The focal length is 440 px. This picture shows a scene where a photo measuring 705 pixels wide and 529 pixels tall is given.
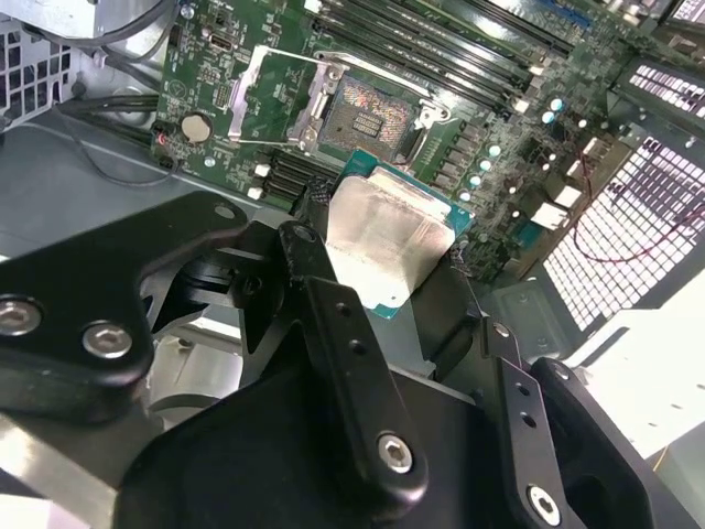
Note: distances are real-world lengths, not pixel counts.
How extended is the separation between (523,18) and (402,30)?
0.076 meters

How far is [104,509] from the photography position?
53mm

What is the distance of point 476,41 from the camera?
0.915 feet

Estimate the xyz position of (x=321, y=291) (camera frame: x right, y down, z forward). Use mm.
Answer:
(-6, 6, 88)

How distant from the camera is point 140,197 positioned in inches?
11.74

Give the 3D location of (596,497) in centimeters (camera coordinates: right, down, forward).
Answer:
(5.0, 4.7, 8.7)

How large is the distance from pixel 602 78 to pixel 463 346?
267mm

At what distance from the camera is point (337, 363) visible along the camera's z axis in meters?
0.072

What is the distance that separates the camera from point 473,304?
127mm

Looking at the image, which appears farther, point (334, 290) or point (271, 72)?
point (271, 72)

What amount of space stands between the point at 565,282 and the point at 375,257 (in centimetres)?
21.7

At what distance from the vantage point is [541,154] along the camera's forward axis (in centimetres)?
32.1

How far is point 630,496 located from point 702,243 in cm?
19.3

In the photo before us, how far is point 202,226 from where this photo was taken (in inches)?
3.70

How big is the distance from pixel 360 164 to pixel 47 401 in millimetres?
120

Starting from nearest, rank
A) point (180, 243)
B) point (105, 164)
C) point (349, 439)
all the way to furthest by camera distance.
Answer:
1. point (349, 439)
2. point (180, 243)
3. point (105, 164)

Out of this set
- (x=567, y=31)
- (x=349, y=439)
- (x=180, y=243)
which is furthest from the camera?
(x=567, y=31)

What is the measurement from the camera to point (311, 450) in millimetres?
66

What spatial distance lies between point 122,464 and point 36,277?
3.1 centimetres

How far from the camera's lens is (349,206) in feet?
0.453

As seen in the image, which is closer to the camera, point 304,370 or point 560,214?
point 304,370

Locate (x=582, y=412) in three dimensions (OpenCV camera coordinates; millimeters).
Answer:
(53, 34, 98)

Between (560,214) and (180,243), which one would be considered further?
(560,214)
